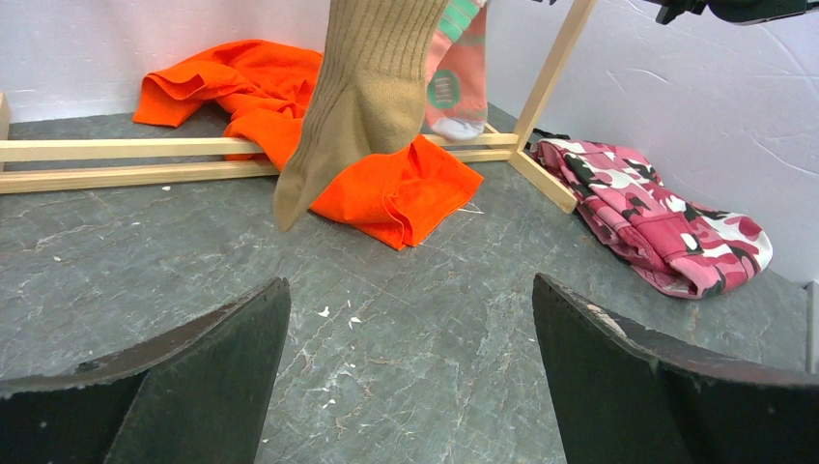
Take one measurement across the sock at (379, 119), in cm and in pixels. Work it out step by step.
Actual span: about 7.1 cm
Opposite edges: (311, 99), (418, 131)
Span in pixels = sqrt((418 - 311)^2 + (131 - 99)^2) = 112 px
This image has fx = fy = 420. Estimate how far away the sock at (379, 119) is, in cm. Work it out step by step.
Depth = focal length * actual span / span in pixels = 420 * 7.1 / 112 = 26.6 cm
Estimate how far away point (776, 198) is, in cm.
62.8
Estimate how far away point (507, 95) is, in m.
0.860
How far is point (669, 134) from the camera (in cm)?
69.3
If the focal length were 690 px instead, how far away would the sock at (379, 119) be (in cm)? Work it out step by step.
Depth = focal length * actual span / span in pixels = 690 * 7.1 / 112 = 43.7 cm
